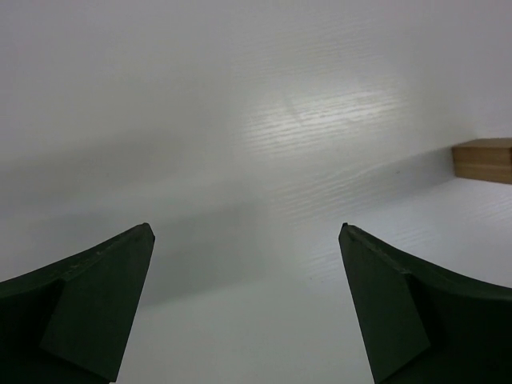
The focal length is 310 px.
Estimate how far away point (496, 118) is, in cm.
28.7
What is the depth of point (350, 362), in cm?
30.0
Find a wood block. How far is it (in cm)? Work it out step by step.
Pixel: (484, 160)
Endpoints: (481, 139), (481, 180)
Apparent span = 180 - 139 = 41 px
Physical span ≈ 3.6 cm
Distance from the camera = focal length × physical span / apparent span = 310 × 3.6 / 41 = 27.2 cm
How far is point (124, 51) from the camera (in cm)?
23.4
